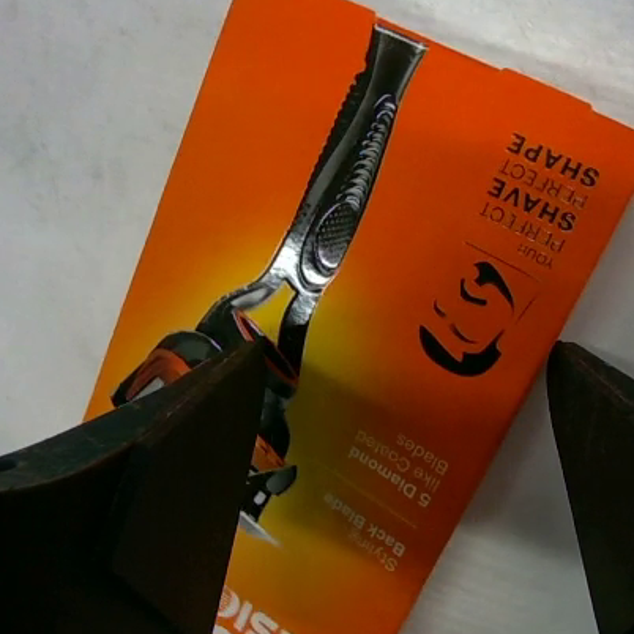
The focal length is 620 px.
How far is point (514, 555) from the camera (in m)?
0.164
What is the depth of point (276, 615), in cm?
15.7
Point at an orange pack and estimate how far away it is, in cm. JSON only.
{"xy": [390, 207], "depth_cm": 13.6}
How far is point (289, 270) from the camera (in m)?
0.145
